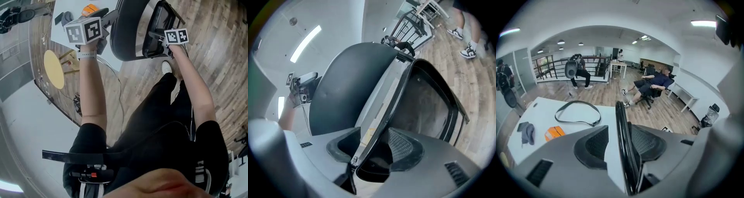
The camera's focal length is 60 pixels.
The camera sees the surface at <337, 50> at a depth of 8.5 feet.
The straight-line distance between the surface at <337, 50> and the surface at <334, 52> is 0.8 feet.
The distance from the camera to the surface at <334, 52> comes out to 8.3 feet.
